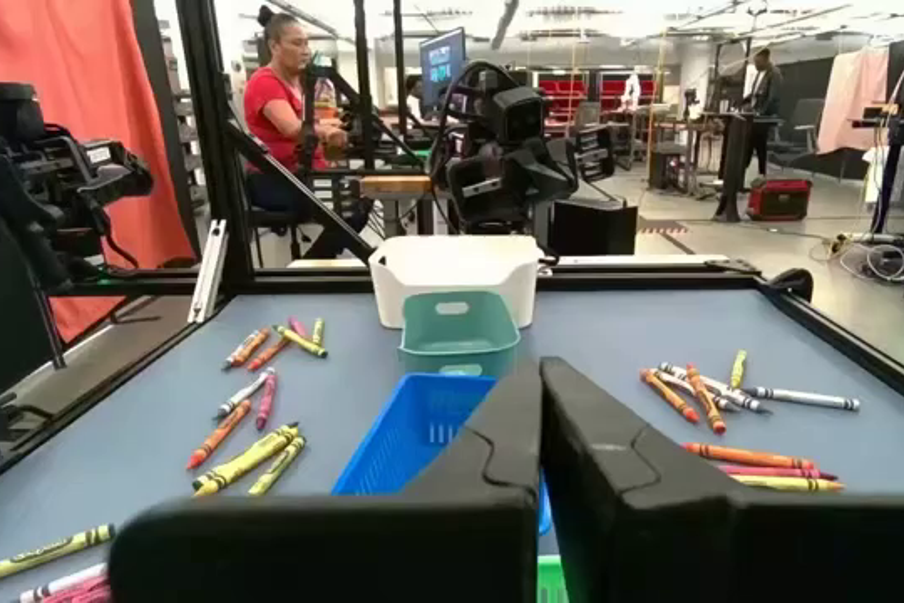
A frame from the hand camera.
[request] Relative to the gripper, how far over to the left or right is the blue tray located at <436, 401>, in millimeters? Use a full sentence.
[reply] Measured sideways from the fingers, the position of the blue tray located at <436, 401> is 46 millimeters left.
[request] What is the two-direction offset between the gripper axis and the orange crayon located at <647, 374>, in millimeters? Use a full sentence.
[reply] The in-plane displacement from the gripper axis to the orange crayon located at <647, 374> amounts to 140 millimeters right and 185 millimeters down.
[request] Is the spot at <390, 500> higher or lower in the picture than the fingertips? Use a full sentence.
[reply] The spot at <390, 500> is lower in the picture.
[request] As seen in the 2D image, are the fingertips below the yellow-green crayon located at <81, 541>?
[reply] No.
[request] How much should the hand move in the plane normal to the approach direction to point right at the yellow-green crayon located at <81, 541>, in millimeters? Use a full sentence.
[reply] To line the gripper up with the yellow-green crayon located at <81, 541> in its own frame, it should move 247 millimeters left and 188 millimeters down.
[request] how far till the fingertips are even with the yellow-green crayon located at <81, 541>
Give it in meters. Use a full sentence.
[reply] Depth-wise, along the approach, the yellow-green crayon located at <81, 541> lies in front of the fingers by 0.150 meters.
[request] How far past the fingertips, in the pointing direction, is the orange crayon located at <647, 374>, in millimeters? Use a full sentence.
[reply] The along-axis distance from the fingertips to the orange crayon located at <647, 374> works out to 352 millimeters.
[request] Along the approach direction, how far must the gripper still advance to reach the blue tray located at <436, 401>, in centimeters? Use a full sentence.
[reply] Looking down the gripper's axis, the fingertips are behind the blue tray located at <436, 401> by 25.4 centimeters.
